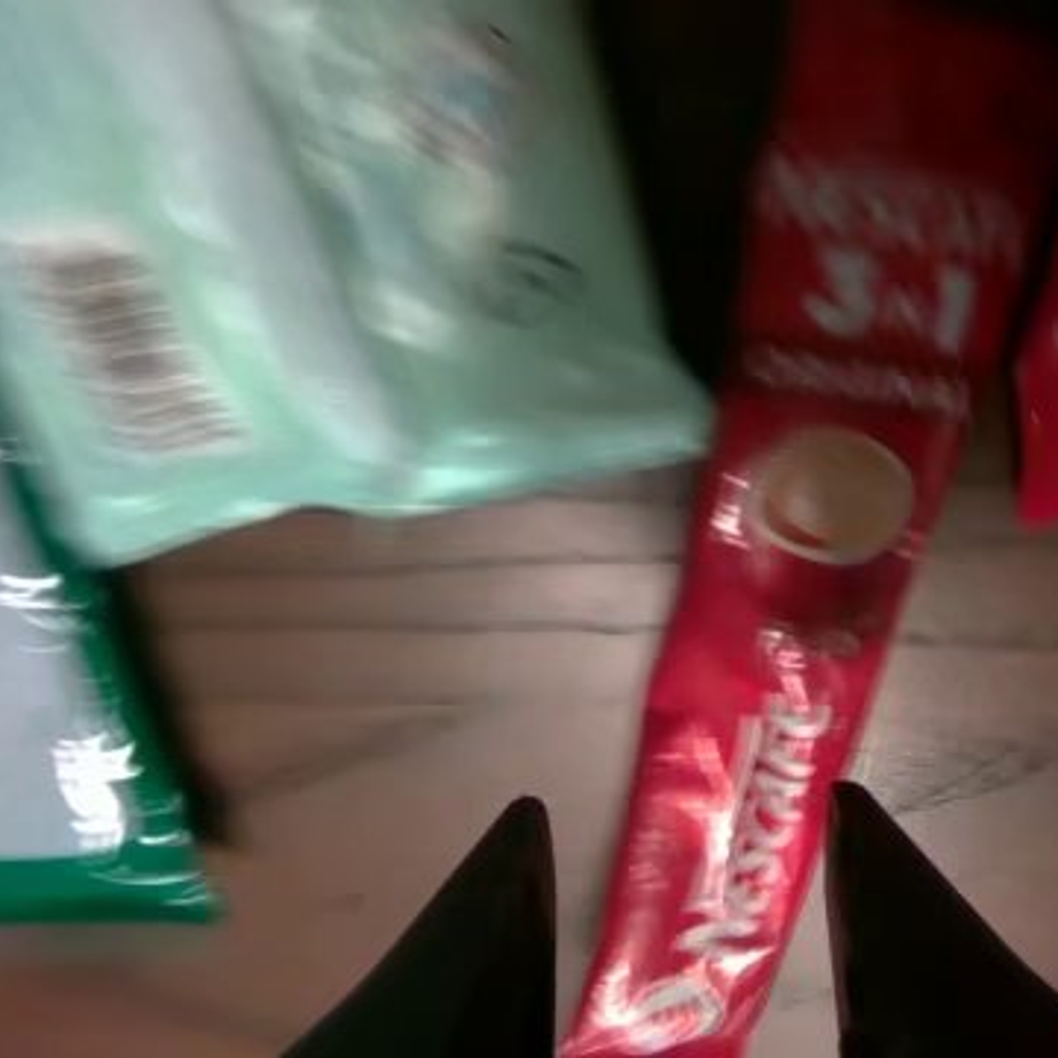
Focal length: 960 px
Q: If this image were projected onto a thin translucent screen, which side of the barcode seen at (92, 277) would the red packet seen at (927, 101) seem to be on, right or left, to someone standing beside the projector?
A: Right
Q: To make space for a caption beside the barcode seen at (92, 277), away from the red packet seen at (927, 101), should the image be padded on the right or left edge?
A: Left
